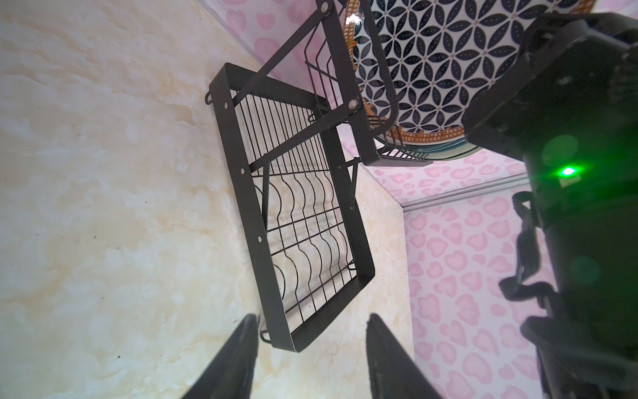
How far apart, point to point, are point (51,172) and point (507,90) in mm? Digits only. 383
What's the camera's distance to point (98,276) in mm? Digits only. 230
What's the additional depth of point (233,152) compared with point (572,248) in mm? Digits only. 241
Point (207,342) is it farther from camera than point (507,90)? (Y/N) Y
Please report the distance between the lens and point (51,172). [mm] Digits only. 222
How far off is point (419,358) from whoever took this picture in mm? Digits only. 759
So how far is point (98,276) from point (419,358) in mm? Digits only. 904
